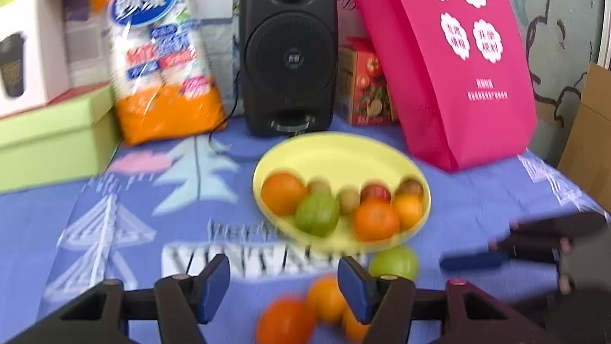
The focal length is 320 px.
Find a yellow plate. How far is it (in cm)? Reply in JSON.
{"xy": [342, 159], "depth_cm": 38.0}
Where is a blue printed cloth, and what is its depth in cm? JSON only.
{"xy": [170, 204], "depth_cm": 30.2}
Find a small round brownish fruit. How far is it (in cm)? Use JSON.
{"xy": [347, 197], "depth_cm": 28.8}
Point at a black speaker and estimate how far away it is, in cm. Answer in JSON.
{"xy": [288, 4], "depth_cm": 34.1}
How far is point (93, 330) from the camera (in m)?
0.06
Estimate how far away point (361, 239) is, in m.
0.26
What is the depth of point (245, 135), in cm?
43.4
